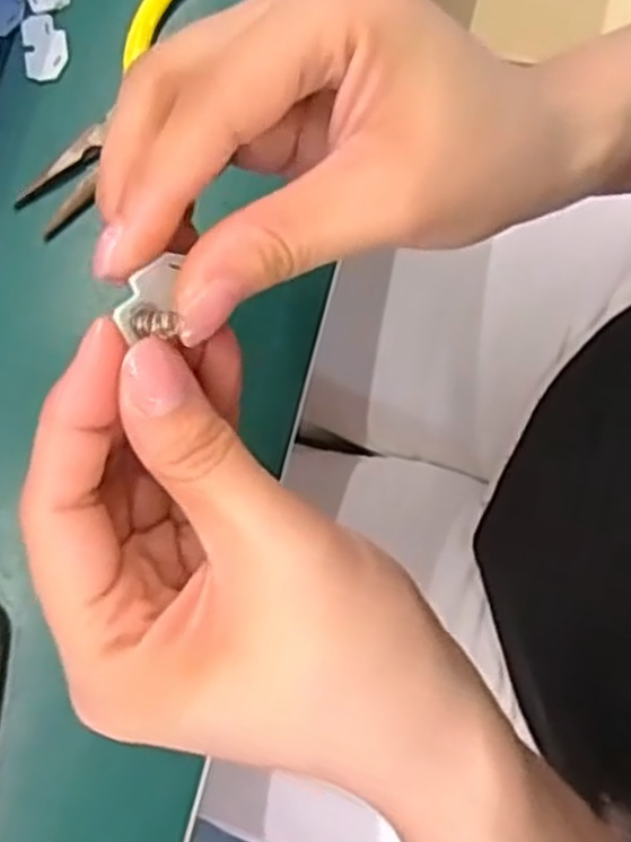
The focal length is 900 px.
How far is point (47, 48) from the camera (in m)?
0.334
